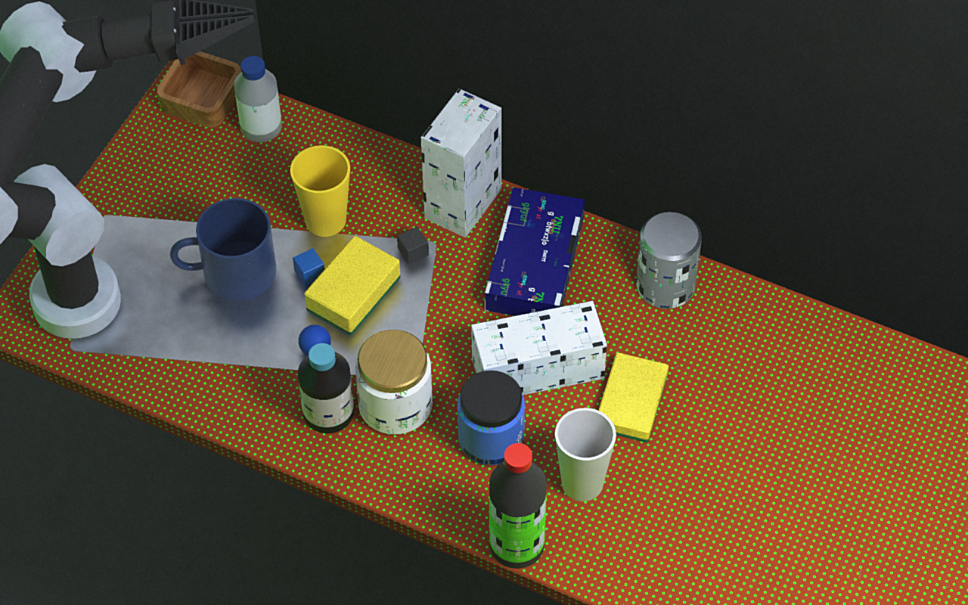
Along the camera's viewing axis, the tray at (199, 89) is 9.8 feet out.
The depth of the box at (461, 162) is 9.0 feet.
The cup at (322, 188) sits 9.4 feet from the camera.
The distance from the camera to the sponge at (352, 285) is 9.1 feet.
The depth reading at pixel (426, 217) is 9.4 feet.
